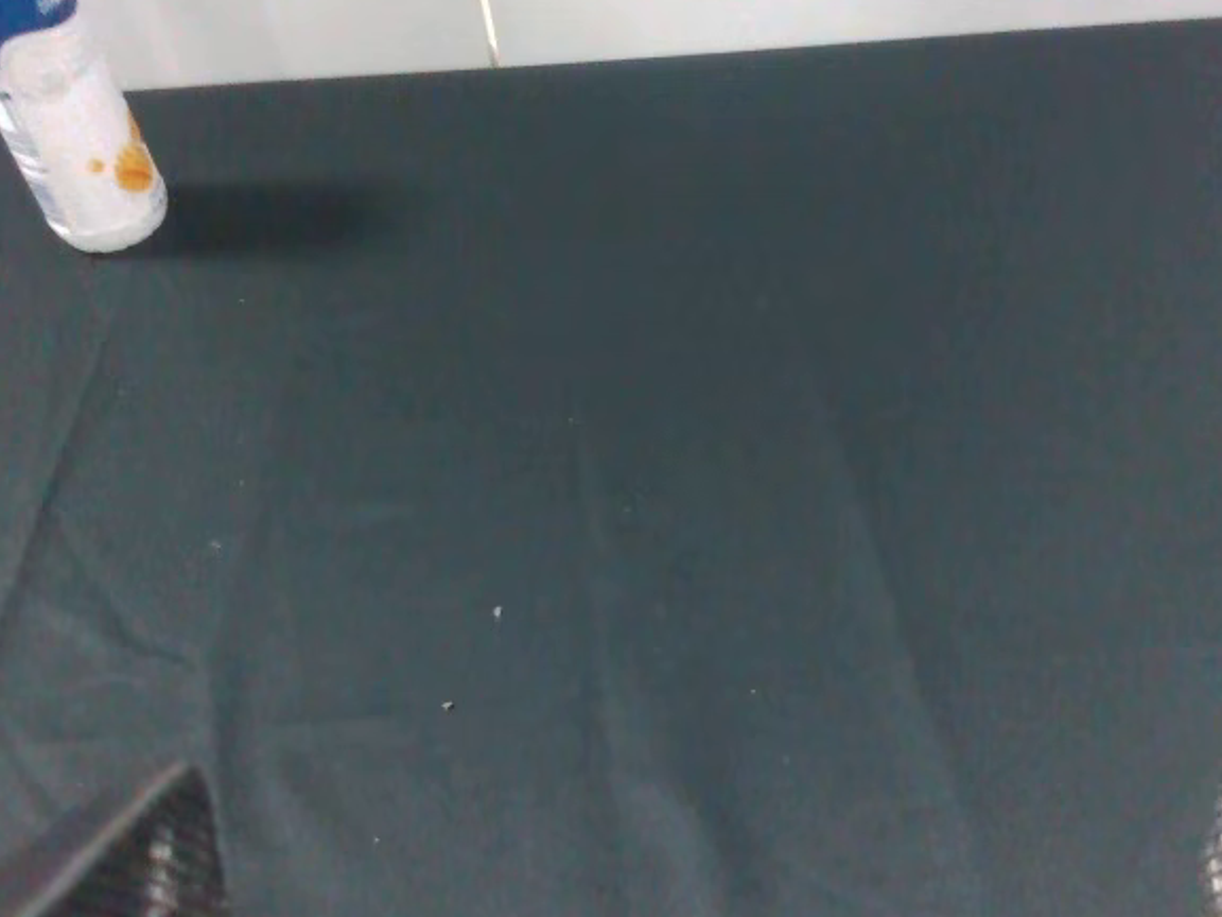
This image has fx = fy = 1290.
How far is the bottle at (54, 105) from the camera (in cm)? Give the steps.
Physical span ≈ 4.8 cm
Edges: (0, 131), (110, 80)
Span in pixels = √((110 − 0)² + (131 − 80)²) = 121 px
Depth = focal length × physical span / span in pixels = 1290 × 4.8 / 121 = 51.2 cm
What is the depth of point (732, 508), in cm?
47.6
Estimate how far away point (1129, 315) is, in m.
0.535
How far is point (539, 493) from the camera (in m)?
0.485
